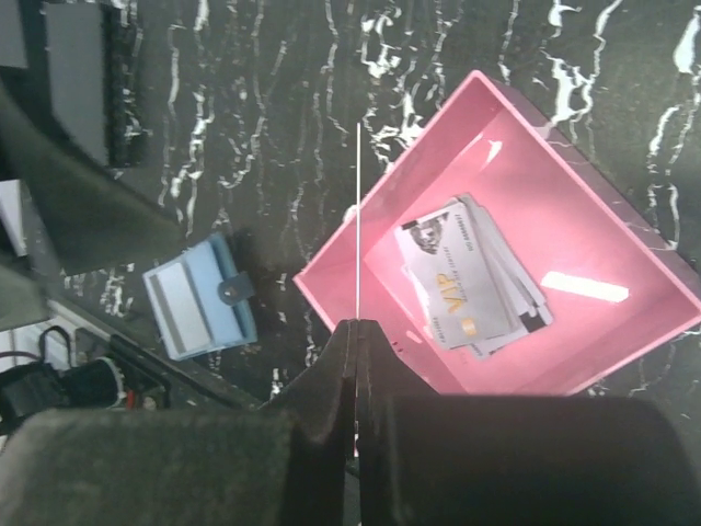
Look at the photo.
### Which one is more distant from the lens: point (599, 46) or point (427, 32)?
Point (427, 32)

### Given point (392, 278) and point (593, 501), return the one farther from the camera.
Point (392, 278)

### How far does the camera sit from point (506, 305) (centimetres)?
About 29.9 centimeters

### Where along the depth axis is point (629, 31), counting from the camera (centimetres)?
About 24.7 centimeters

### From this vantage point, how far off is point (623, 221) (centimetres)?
About 20.3 centimeters

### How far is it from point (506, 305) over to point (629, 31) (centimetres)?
About 16.7 centimeters

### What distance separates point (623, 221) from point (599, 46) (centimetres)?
About 11.6 centimeters

